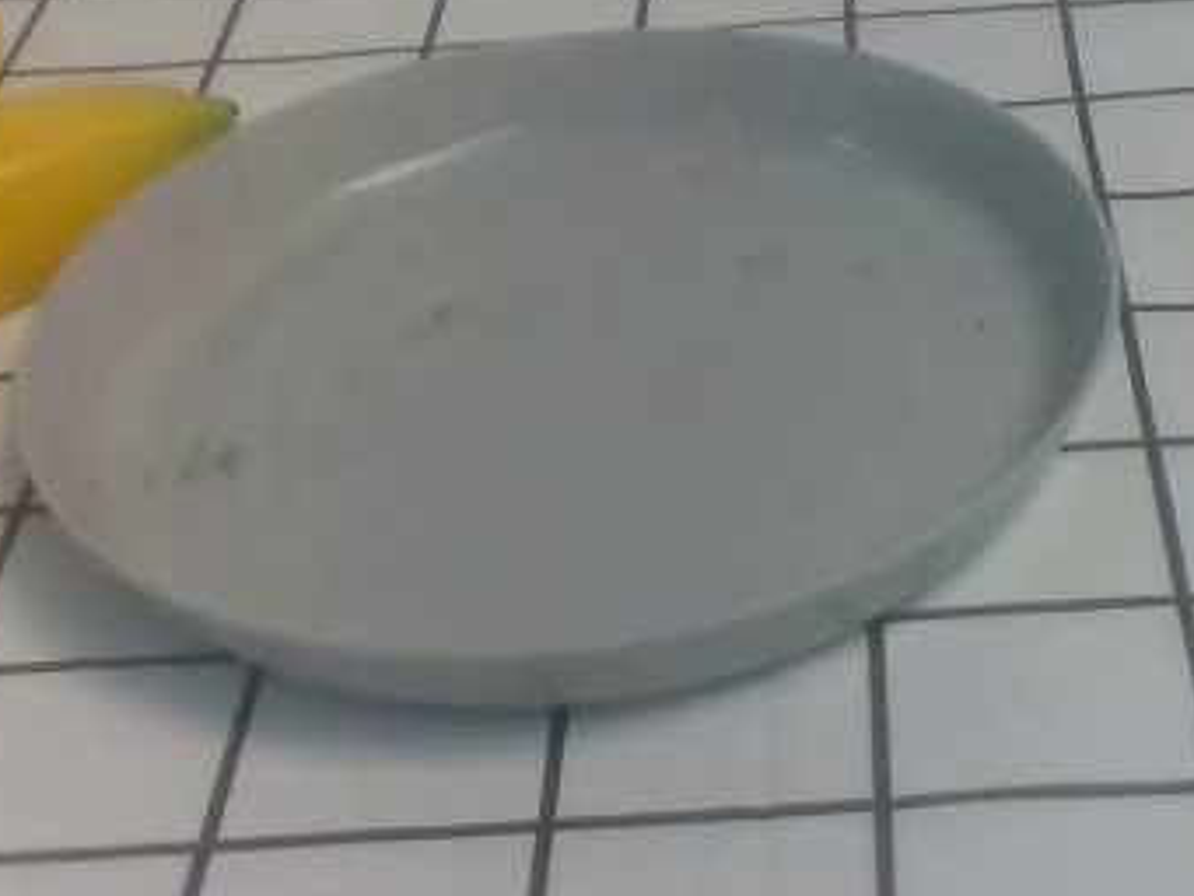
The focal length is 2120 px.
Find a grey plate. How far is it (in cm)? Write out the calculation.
Pixel: (593, 362)
Endpoints: (17, 403), (1108, 335)
Size in pixels = sqrt((1108 - 17)**2 + (403 - 335)**2) = 1093 px
True size ~ 18.6 cm
Depth = focal length * true size / size in pixels = 2120 * 18.6 / 1093 = 36.1 cm
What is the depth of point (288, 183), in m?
0.426
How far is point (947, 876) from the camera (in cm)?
29.3
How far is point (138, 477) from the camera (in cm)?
36.6
